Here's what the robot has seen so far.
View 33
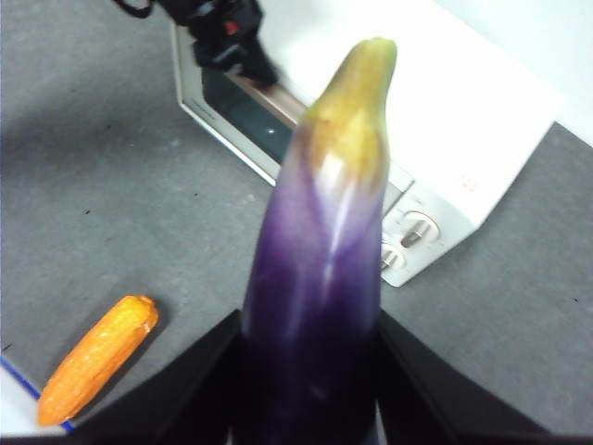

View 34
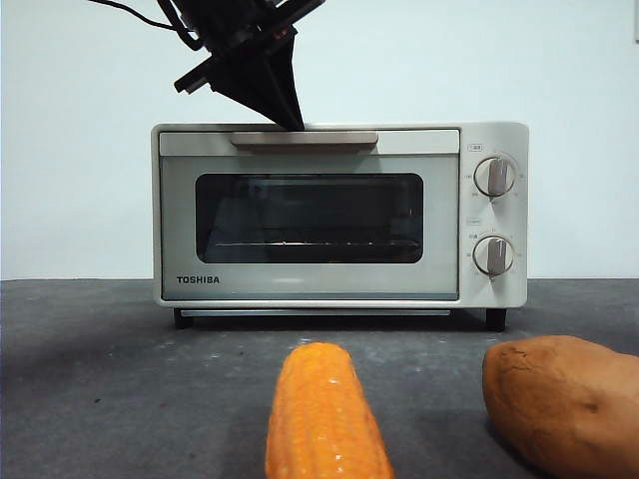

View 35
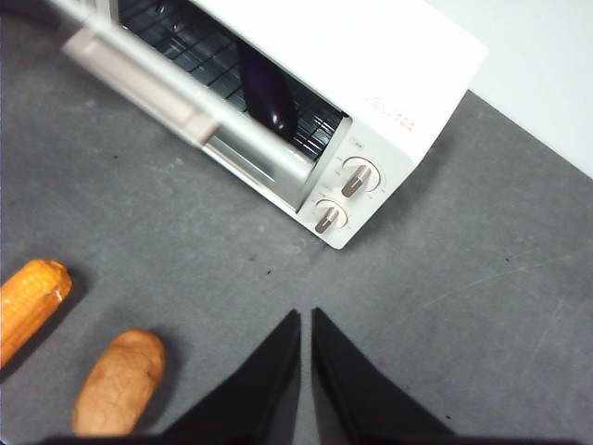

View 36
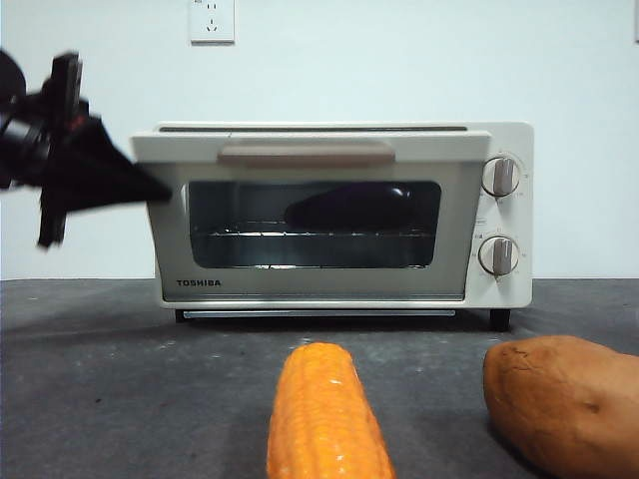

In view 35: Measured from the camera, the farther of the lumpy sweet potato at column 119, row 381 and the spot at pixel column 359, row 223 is the spot at pixel column 359, row 223.
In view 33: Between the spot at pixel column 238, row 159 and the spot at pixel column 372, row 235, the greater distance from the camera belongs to the spot at pixel column 238, row 159.
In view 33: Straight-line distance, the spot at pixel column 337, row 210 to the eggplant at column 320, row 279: 1.4 cm.
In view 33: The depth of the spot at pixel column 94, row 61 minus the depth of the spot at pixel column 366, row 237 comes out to 48.7 cm.
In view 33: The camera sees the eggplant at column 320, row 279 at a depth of 8.2 cm.
